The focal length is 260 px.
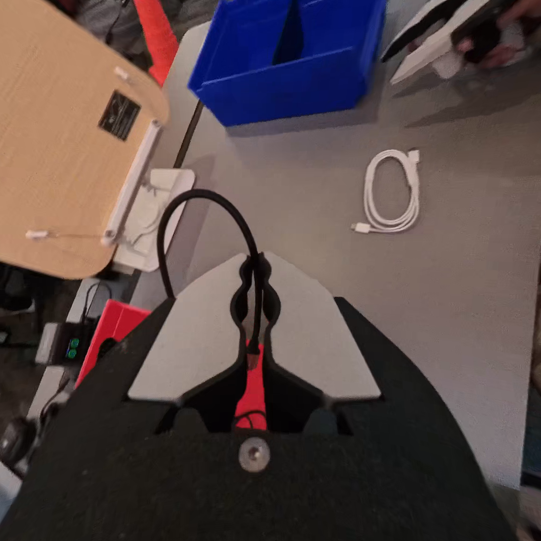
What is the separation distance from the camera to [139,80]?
408 millimetres

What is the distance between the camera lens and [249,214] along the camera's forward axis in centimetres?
44.8

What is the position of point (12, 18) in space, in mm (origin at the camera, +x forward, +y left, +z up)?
(319, 329, 321)

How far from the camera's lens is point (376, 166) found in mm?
386

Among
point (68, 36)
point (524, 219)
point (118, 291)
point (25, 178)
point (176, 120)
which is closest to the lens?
point (524, 219)

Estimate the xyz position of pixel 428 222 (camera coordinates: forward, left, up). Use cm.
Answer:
(33.8, -19.9, 6.0)

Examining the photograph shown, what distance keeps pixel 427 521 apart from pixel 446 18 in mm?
492

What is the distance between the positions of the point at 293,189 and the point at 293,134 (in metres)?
0.112

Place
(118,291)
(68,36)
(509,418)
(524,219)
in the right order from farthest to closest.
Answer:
(118,291) → (68,36) → (524,219) → (509,418)

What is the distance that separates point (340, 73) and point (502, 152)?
231mm

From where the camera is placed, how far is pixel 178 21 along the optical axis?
211.8cm

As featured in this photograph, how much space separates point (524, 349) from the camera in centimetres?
26.9

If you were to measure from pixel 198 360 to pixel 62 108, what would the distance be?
18.12 inches

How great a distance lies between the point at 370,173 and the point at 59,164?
434 mm

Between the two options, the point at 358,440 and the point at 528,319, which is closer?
the point at 358,440

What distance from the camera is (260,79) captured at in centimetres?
40.7

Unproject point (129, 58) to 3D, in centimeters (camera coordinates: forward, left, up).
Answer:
(229.5, 127.9, 190.4)

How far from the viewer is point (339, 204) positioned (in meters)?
0.390

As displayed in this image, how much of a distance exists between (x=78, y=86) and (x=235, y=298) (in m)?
0.462

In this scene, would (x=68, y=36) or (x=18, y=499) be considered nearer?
(x=18, y=499)

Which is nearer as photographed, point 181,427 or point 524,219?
point 181,427

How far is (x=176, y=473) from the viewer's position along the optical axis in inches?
1.77

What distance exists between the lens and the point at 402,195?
36.0 cm
